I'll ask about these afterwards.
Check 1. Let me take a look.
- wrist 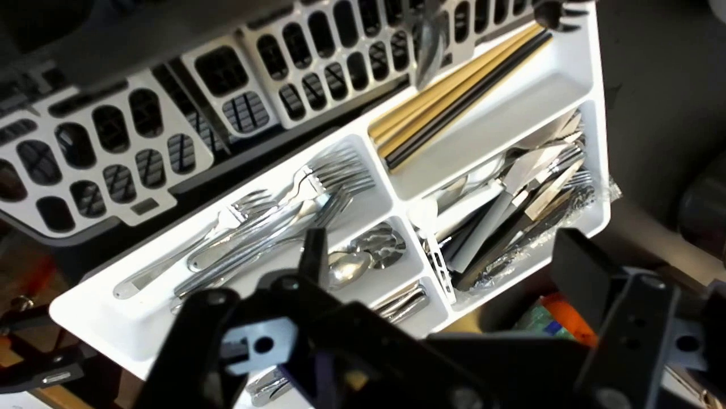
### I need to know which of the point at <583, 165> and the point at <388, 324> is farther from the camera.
point at <583, 165>

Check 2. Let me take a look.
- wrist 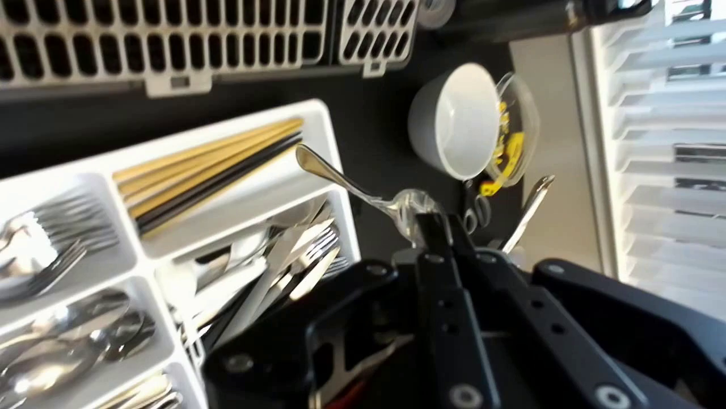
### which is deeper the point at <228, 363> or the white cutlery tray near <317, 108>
white cutlery tray near <317, 108>

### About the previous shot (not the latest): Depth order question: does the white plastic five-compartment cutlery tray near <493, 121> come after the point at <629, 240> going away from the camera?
No.

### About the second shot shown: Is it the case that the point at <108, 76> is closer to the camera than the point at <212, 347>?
Yes.

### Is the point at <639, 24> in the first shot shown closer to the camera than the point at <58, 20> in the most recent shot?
No.

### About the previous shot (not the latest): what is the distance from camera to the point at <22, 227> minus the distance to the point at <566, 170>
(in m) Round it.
-0.26

